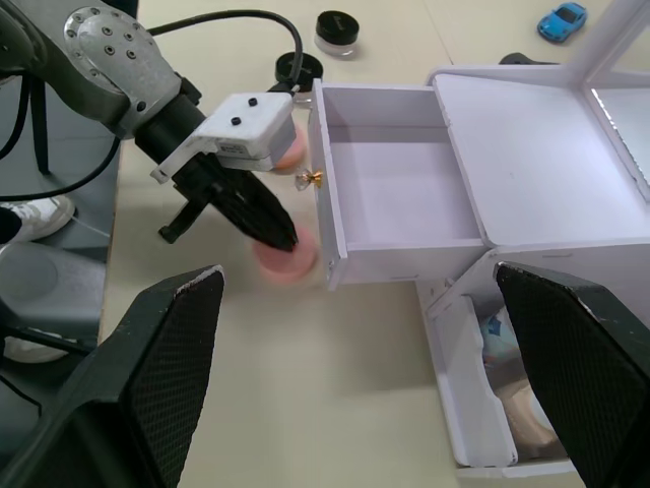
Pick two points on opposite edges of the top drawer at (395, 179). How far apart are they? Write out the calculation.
Real size ~ 14.3 cm
Opposite edges: (383, 86), (408, 280)
Size in the image = sqrt((408 - 383)**2 + (280 - 86)**2) = 196 px
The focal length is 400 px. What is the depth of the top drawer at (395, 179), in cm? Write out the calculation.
Distance from the camera = focal length * real size / size in the image = 400 * 14.3 / 196 = 29.2 cm
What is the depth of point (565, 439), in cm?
7.5
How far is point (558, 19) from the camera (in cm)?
57.8
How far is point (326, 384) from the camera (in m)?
0.294
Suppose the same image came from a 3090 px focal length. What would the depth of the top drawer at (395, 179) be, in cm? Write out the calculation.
Distance from the camera = focal length * real size / size in the image = 3090 * 14.3 / 196 = 225.4 cm
